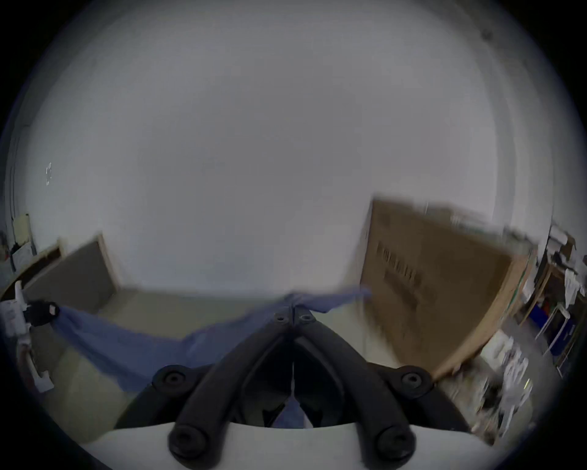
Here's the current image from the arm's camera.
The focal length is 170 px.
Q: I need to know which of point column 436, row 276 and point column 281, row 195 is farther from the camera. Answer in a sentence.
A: I'd go with point column 281, row 195.
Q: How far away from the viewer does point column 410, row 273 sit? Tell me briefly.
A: 45.4 cm.
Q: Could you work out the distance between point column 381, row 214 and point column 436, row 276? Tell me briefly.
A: Roughly 35.1 cm in a straight line.
